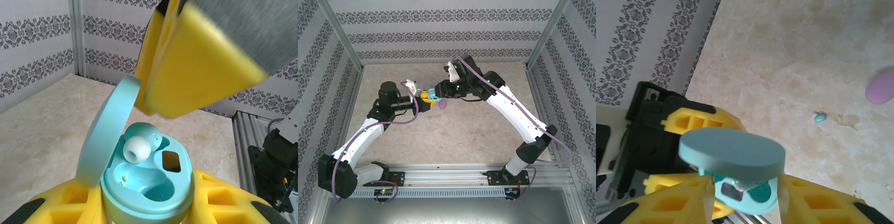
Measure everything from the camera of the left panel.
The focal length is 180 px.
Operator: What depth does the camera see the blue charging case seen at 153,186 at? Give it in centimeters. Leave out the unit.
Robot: 8.9
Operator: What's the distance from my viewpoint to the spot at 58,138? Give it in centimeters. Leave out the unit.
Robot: 49.9
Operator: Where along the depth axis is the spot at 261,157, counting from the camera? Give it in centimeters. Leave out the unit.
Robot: 50.3
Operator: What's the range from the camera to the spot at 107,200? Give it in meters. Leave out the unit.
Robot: 0.075
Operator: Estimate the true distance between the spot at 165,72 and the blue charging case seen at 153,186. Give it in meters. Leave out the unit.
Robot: 0.056
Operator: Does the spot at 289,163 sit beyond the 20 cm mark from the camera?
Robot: Yes
